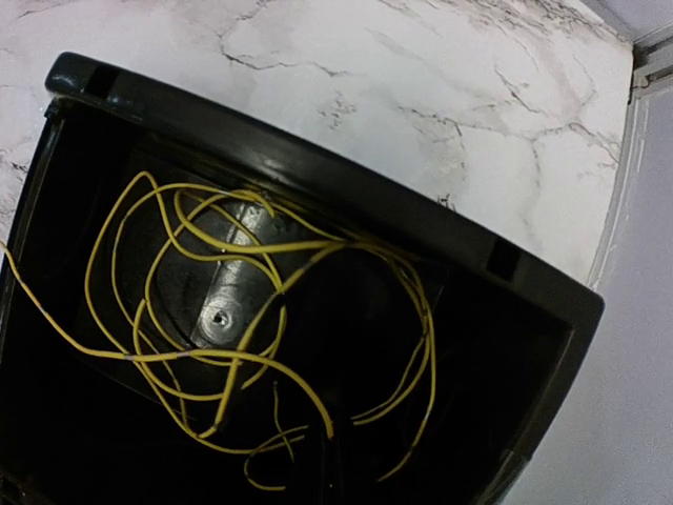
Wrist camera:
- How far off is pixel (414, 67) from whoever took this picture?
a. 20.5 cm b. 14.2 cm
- b.
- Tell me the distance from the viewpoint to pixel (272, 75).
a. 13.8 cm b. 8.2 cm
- a.
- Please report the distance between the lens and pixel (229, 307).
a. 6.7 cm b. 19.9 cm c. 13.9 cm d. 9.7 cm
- c.
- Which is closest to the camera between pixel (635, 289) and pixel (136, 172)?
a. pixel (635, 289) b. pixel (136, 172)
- b.
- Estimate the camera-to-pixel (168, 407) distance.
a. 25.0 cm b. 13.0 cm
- b.
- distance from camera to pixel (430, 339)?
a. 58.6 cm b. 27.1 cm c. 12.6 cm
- c.
